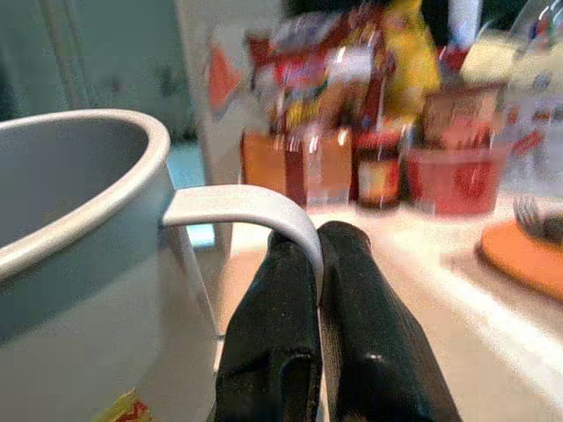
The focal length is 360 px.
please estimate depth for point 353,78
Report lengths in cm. 47.3
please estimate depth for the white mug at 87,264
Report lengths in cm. 6.8
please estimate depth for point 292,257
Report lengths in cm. 7.7
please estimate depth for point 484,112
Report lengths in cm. 40.1
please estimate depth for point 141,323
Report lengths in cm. 8.4
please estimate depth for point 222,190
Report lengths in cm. 9.1
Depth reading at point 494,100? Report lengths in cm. 39.5
